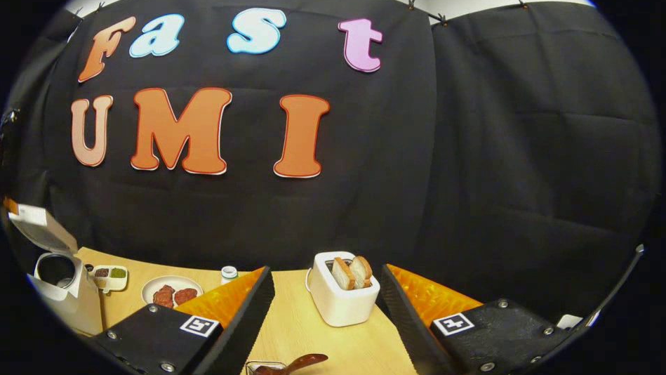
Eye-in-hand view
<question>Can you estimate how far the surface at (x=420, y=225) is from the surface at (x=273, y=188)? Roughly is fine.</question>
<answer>0.68 m</answer>
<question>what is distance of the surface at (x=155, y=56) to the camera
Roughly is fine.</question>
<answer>0.46 m</answer>
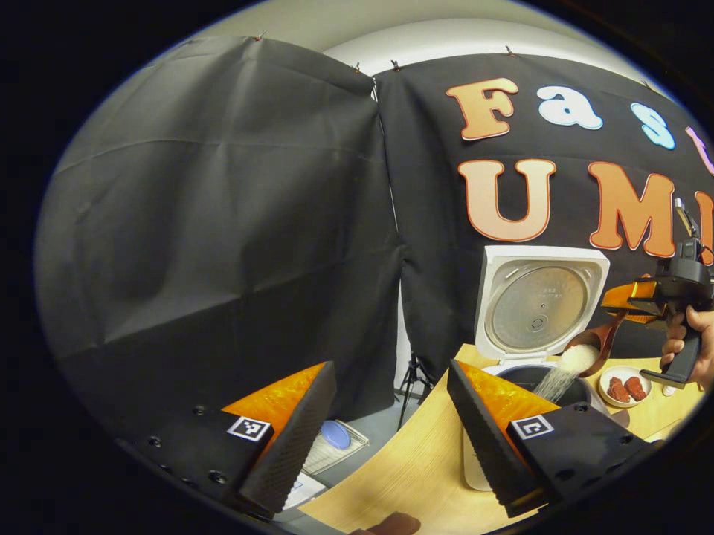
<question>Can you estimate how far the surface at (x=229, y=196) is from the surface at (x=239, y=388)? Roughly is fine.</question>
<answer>0.55 m</answer>
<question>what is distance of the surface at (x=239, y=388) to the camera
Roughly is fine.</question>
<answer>0.51 m</answer>
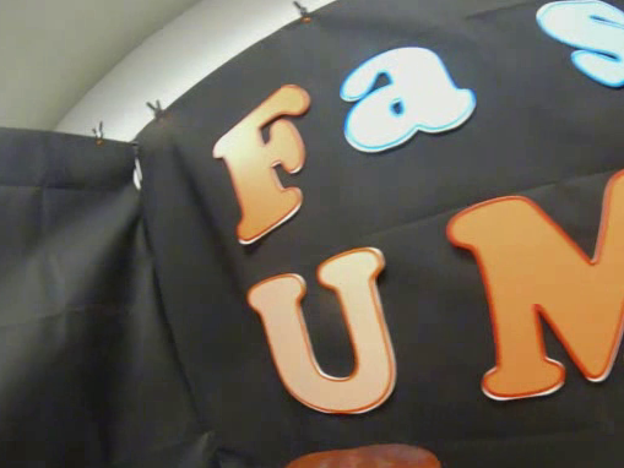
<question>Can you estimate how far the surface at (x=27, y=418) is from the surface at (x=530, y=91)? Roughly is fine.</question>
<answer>1.11 m</answer>
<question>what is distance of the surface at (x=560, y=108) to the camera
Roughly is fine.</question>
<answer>0.50 m</answer>
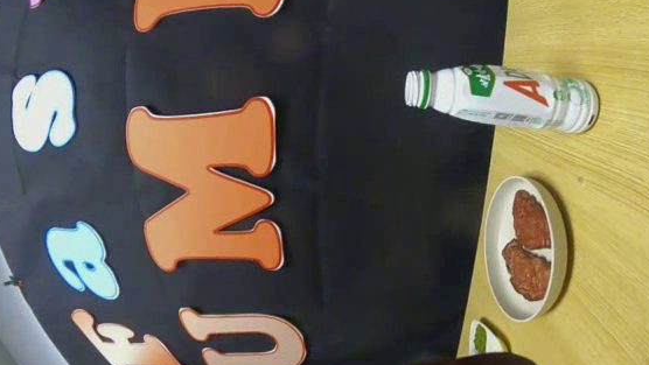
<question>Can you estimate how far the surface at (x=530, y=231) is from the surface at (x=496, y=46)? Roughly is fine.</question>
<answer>0.41 m</answer>
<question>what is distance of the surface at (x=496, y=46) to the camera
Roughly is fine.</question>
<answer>0.61 m</answer>
